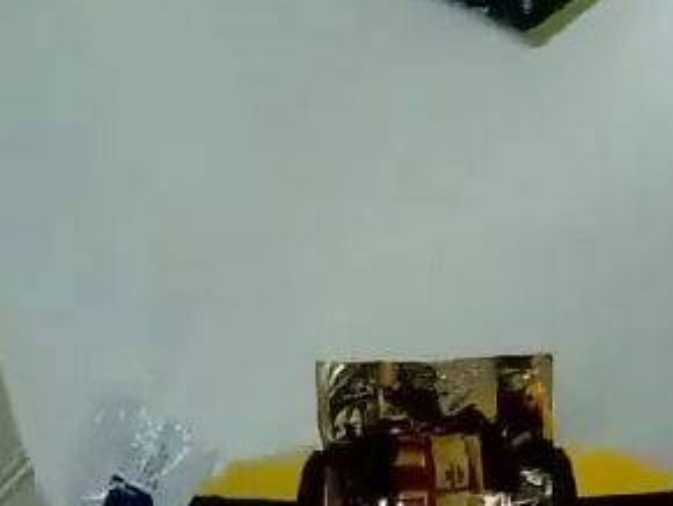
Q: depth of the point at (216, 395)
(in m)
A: 0.185 metres
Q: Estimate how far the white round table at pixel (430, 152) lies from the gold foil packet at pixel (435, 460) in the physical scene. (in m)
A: 0.154 metres
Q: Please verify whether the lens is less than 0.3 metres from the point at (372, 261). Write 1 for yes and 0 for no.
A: 1
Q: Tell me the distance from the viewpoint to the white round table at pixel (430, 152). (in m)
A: 0.225 metres
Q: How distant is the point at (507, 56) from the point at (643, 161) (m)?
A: 0.099 metres
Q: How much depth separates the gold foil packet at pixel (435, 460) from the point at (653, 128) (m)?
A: 0.104 metres
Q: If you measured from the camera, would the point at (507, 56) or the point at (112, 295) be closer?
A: the point at (112, 295)
